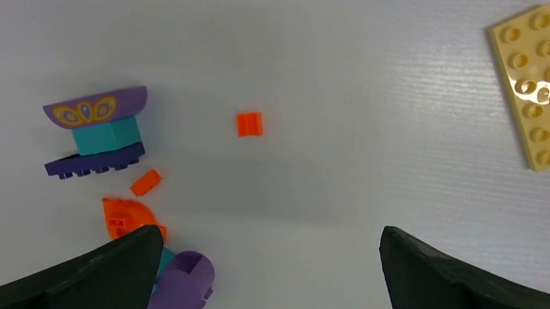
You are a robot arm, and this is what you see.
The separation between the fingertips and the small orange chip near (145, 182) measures seventeen centimetres.
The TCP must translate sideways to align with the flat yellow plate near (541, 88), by sixteen centimetres to the right.
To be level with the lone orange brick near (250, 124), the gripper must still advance twelve centimetres.
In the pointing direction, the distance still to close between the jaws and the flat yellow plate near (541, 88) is ten centimetres.
